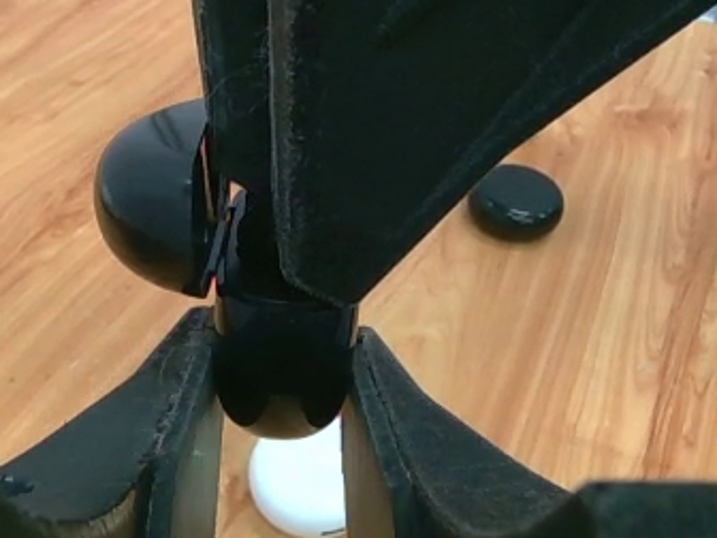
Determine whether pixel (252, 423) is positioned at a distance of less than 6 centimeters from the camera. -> no
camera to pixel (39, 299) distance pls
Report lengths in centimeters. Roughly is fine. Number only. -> 38
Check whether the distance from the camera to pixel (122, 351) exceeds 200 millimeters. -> yes
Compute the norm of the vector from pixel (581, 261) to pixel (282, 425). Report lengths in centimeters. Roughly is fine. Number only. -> 33
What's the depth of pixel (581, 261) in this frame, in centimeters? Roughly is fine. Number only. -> 43
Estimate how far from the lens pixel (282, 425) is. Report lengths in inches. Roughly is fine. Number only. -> 5
